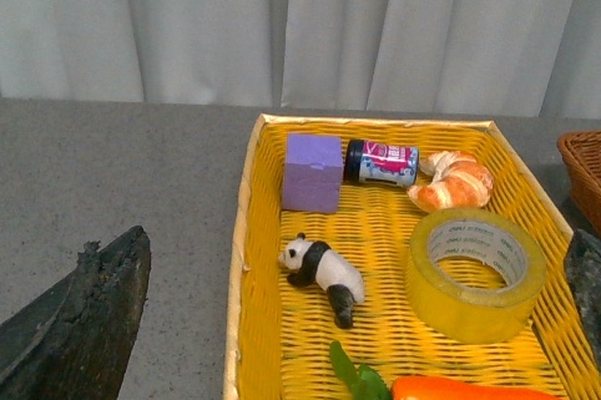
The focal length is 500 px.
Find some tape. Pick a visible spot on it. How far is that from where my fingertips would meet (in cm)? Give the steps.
Where the fingertips would meet: at (357, 244), depth ≈ 10.2 cm
Tape: at (475, 307), depth ≈ 37.6 cm
Forward = object depth − fingertip depth = 37.6 − 10.2 = 27.4 cm
Right of the fingertips ≈ 11.7 cm
Down from the fingertips ≈ 9.7 cm
Total distance = √(forward² + right² + down²) = √(27.4² + 11.7² + 9.7²) = 31.3 cm
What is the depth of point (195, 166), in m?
0.591
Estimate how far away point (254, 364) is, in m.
0.318
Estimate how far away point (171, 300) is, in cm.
42.4
